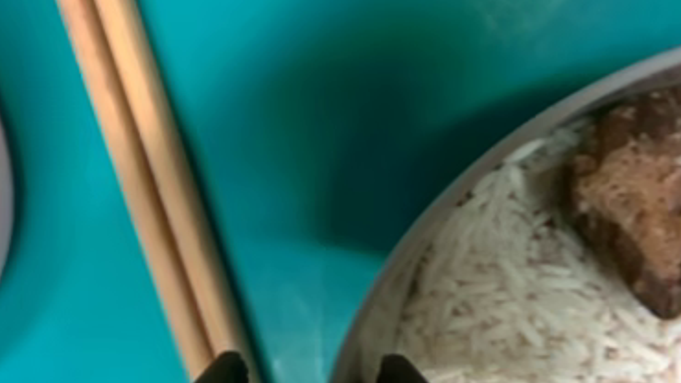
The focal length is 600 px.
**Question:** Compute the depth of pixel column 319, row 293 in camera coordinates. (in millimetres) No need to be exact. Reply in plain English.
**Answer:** Pixel column 319, row 293 has a depth from the camera of 128 mm.

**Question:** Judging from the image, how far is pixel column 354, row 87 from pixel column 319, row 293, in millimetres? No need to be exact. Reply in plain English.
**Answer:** Straight-line distance, pixel column 354, row 87 to pixel column 319, row 293: 44 mm.

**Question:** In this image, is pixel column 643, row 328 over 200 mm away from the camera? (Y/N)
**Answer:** N

